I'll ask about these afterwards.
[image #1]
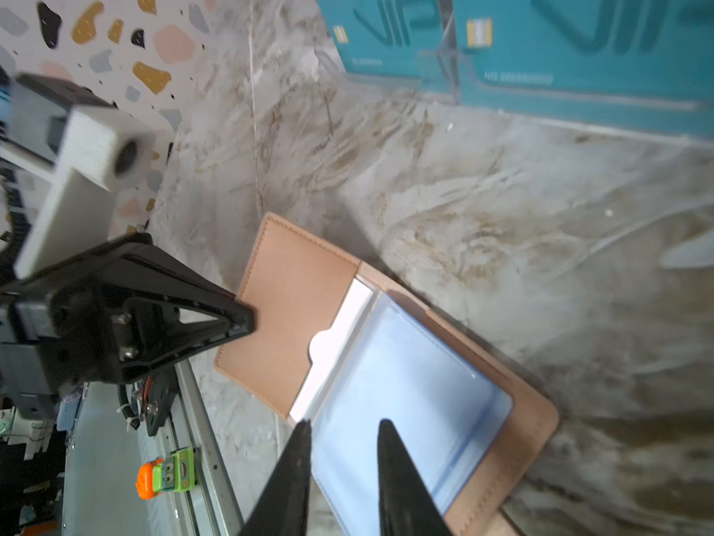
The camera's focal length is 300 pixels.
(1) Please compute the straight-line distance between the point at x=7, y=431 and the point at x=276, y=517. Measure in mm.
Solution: 1399 mm.
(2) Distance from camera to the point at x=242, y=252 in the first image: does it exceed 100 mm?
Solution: Yes.
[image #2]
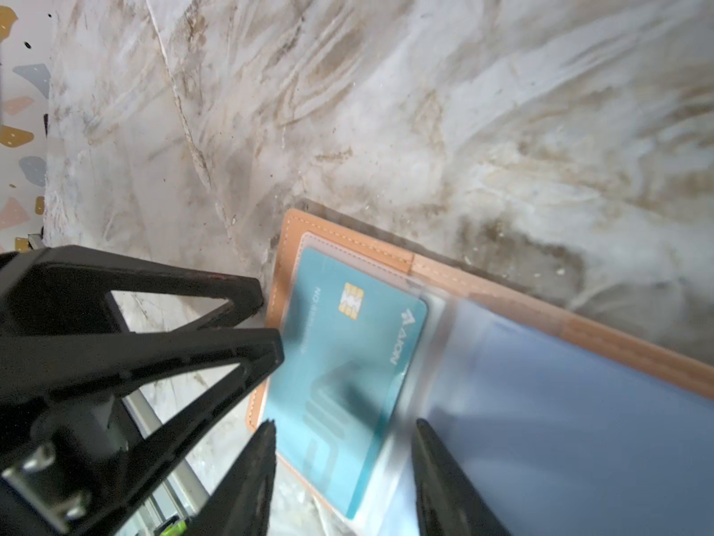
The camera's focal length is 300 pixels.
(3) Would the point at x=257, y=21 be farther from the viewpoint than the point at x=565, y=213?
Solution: Yes.
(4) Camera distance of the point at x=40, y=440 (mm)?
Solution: 69 mm.
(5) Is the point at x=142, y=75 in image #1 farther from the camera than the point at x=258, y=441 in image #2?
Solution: Yes.
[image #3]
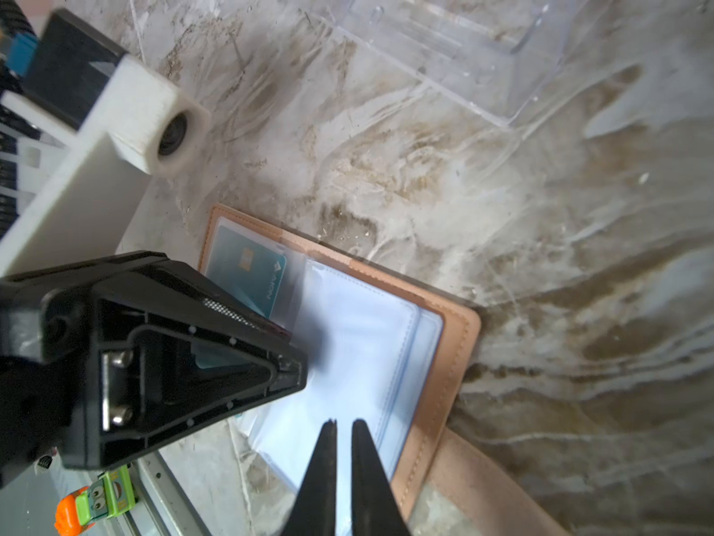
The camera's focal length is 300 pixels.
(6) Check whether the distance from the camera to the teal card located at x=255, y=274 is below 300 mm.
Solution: Yes.
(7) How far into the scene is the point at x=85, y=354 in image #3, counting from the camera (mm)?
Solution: 96 mm.
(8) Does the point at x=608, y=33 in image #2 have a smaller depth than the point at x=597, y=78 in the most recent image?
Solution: Yes.
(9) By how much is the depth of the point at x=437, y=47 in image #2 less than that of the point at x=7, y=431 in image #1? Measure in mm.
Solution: 781 mm.
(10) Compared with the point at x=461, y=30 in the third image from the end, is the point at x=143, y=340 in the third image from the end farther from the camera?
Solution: Yes.
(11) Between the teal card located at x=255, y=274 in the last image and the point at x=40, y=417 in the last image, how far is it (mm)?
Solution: 90 mm.
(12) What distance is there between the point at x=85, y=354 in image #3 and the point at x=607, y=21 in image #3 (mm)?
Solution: 194 mm.
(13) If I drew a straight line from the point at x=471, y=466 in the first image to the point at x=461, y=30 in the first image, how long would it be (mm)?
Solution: 157 mm.
